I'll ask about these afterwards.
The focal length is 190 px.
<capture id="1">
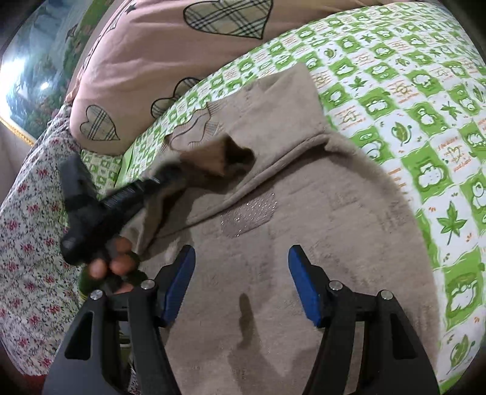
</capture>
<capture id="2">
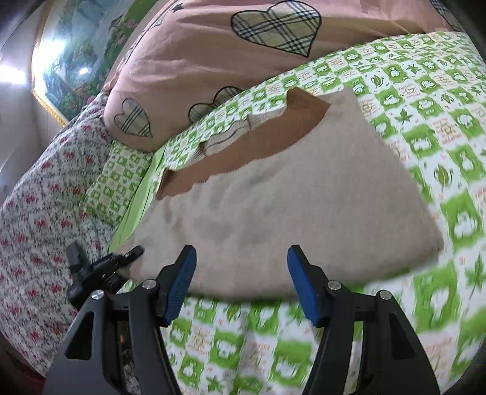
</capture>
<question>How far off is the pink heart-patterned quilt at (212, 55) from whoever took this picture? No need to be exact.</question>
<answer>368mm</answer>
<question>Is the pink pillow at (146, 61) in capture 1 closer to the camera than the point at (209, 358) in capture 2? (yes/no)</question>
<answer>no</answer>
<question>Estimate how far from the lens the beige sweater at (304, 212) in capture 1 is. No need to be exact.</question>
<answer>161mm</answer>
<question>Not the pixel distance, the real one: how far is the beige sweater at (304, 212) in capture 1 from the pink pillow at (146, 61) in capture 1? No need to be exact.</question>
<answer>527mm</answer>
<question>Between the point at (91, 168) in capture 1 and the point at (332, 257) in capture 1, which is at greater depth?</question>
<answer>the point at (91, 168) in capture 1</answer>
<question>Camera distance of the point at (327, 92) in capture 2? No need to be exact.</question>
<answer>255mm</answer>
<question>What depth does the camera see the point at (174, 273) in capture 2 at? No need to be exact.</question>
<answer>86mm</answer>
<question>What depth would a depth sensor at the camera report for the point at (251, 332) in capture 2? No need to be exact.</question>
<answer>147mm</answer>
